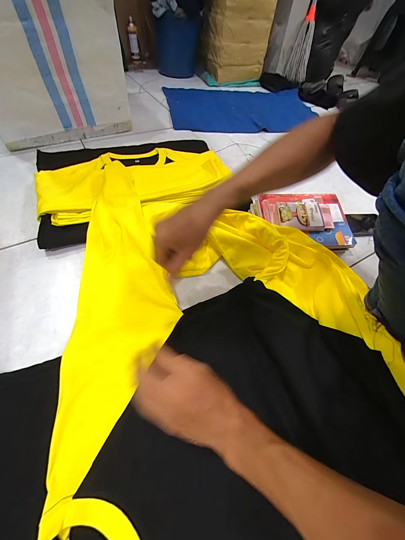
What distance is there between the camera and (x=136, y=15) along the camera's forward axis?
1.277 meters

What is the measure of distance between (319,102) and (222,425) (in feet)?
5.242

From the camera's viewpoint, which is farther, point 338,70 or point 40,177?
point 338,70

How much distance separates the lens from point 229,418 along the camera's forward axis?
0.256m

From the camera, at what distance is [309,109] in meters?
1.127

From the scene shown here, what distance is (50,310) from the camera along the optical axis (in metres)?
0.404

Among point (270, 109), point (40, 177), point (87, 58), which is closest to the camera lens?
point (40, 177)

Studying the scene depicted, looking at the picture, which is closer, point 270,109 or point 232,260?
point 232,260

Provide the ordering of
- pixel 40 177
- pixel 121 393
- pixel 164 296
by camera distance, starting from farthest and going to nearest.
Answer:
pixel 40 177
pixel 164 296
pixel 121 393

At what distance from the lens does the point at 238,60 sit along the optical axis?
126.8cm

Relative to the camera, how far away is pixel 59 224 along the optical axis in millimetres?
491

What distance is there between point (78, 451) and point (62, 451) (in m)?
0.020

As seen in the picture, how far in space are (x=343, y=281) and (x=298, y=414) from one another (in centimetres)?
21.7

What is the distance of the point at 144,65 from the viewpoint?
4.674ft

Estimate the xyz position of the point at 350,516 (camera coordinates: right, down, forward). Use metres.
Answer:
(0.119, 0.197, 0.178)

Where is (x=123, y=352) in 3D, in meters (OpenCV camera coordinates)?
(-0.122, 0.128, 0.346)

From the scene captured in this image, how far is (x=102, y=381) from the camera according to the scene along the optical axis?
0.324 metres

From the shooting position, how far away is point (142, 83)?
1224 mm

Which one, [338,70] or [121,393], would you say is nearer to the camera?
[121,393]

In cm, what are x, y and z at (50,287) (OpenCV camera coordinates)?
(-29.5, 3.3, 43.1)

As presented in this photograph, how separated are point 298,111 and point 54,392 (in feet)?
4.919

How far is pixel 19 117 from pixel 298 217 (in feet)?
2.744

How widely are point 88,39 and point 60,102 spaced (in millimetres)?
181
